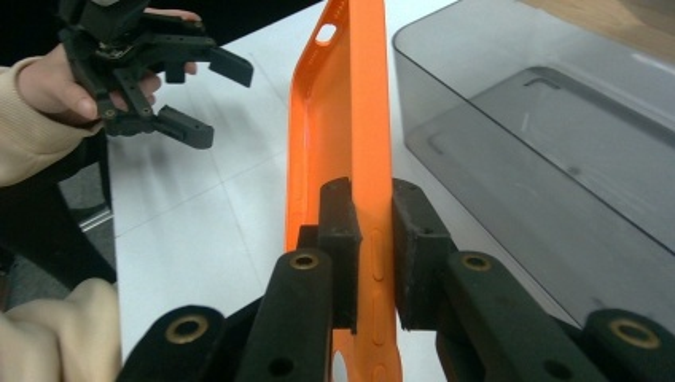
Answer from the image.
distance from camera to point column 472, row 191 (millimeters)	235
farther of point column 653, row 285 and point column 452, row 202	point column 452, row 202
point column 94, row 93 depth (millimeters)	242
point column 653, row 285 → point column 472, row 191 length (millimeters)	113
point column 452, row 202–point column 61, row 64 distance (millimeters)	315
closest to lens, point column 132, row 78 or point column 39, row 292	point column 132, row 78
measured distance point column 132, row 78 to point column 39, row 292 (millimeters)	1366
